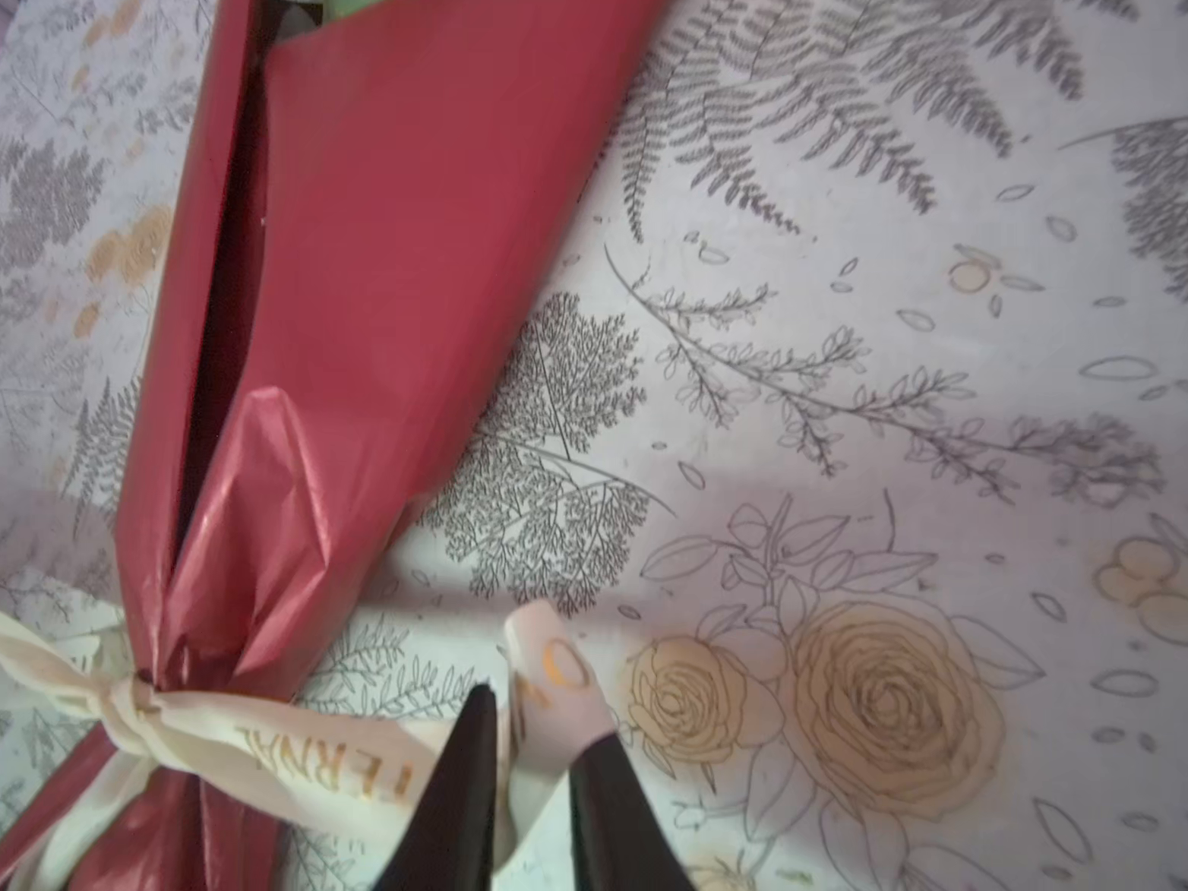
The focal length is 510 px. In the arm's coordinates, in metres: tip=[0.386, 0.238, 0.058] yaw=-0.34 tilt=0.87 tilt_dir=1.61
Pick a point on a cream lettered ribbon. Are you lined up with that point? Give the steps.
Cream lettered ribbon: pixel (250, 737)
Where the gripper would land if lowered straight down: (526, 714)
Gap right in the picture ~ -0.068 m
Gap up in the picture ~ -0.008 m
Picture right, in the arm's axes = (cos(yaw), sin(yaw)) = (cos(-0.34), sin(-0.34)) = (0.943, -0.333)
Picture up, in the arm's axes = (-sin(yaw), cos(yaw)) = (0.333, 0.943)
Move = gap right * picture right + gap up * picture up = -0.068 * (0.943, -0.333) + (-0.008) * (0.333, 0.943) = (-0.067, 0.015) m
Goal = tip + move = (0.386, 0.238) + (-0.067, 0.015) = (0.319, 0.253) m
Length of the move = sqrt((-0.067)**2 + 0.015**2) = 0.069 m
Lined up (within 0.02 m)? 0.069 >= 0.02, so no
